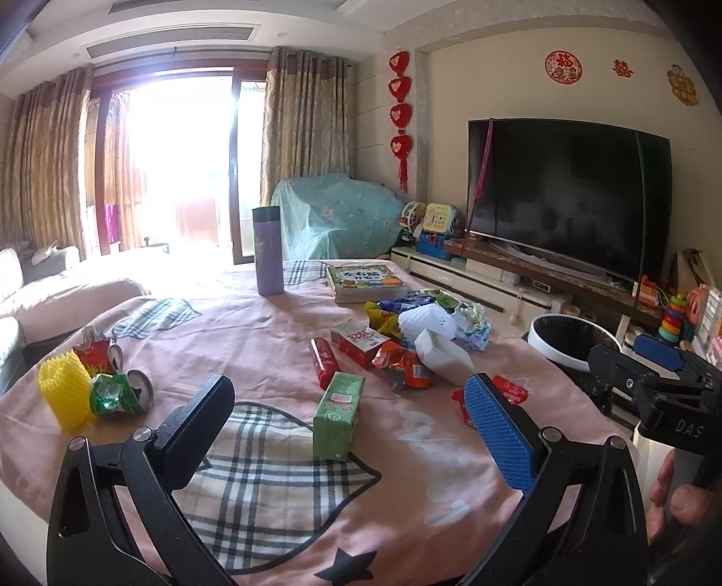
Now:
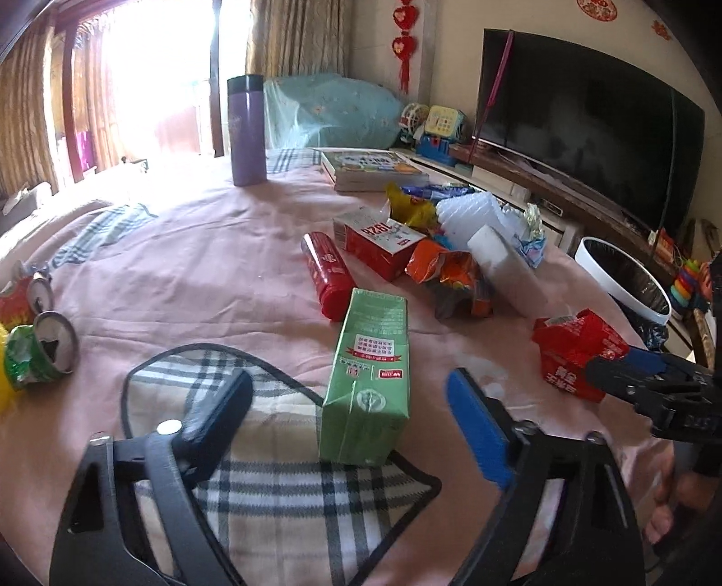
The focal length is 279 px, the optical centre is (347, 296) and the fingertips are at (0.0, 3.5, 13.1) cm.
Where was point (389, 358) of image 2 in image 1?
[347, 403]
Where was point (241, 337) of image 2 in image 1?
[270, 399]
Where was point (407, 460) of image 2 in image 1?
[361, 460]
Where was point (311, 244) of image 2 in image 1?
[314, 346]
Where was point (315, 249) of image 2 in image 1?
[317, 349]
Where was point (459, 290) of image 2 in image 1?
[401, 372]
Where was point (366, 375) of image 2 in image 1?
[334, 408]
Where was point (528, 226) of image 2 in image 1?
[471, 321]
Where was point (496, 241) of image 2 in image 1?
[429, 339]
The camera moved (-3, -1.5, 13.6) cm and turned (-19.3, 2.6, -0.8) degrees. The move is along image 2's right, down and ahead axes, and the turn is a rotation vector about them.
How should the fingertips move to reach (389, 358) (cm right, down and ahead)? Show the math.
Match in image 1: (347, 403)
Lens distortion: small
Corrected for the turn = (347, 403) rotated by (19.3, -2.6, 0.8) degrees = (334, 304)
Shift in x = 334 - 389 = -55 px
Pixels from centre = 334 - 347 = -13 px
Depth = (focal length * move right - pixels from centre * move ahead) / shift = (279 * (-3) - (-13) * 13.6) / (-55) = (-837 - (-176.8)) / (-55) = -660.2 / (-55) = 12.0 cm
Right of the camera = (x - centre x) * depth / focal length = (389 - 347) * 12.0 / 279 = 1.8 cm
Down from the camera = (y - centre y) * depth / focal length = (358 - 296) * 12.0 / 279 = 2.7 cm
From the fingertips = (right, down, depth) - fingertips = (1.8, 2.7, 12.0) - (0.0, 3.5, 13.1) = (1.8, -0.8, -1.1) cm
Would closing now pinch that exact spot? maybe
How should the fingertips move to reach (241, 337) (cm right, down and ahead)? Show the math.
Match in image 1: (270, 399)
Lens distortion: too large to triangulate
Estimated depth ~ 18.2 cm
Right of the camera ~ -7.3 cm
Down from the camera ~ 2.8 cm
From the fingertips = (right, down, depth) - fingertips = (-7.3, 2.8, 18.2) - (0.0, 3.5, 13.1) = (-7.3, -0.7, 5.1) cm
Would closing now pinch that exact spot? no
